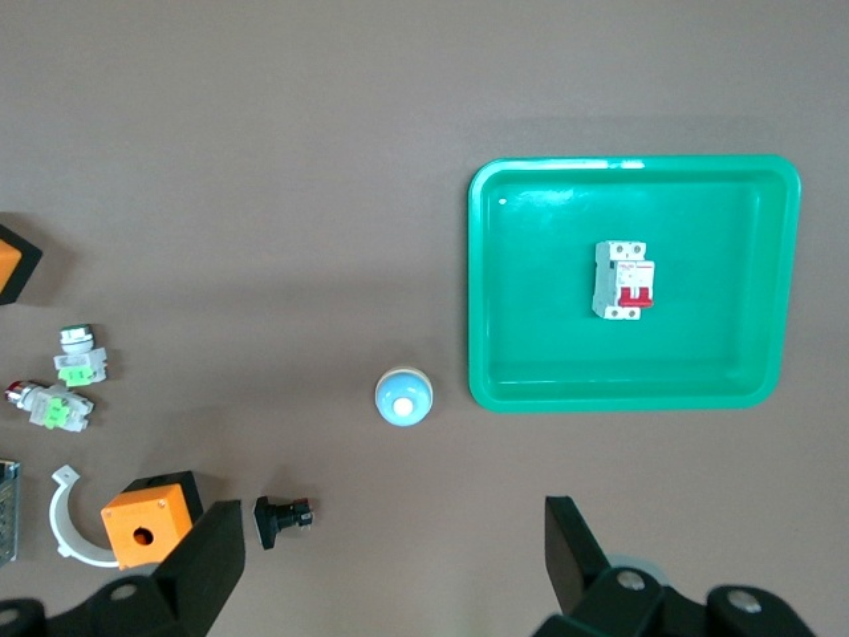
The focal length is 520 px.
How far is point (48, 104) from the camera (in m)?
0.52
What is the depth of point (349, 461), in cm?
59.5
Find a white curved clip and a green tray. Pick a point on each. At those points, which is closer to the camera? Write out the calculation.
White curved clip: pixel (74, 547), depth ≈ 59.7 cm
Green tray: pixel (714, 218), depth ≈ 54.0 cm
Compare the depths: 54.0 < 59.7
Closer: green tray
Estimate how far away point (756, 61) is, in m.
0.51
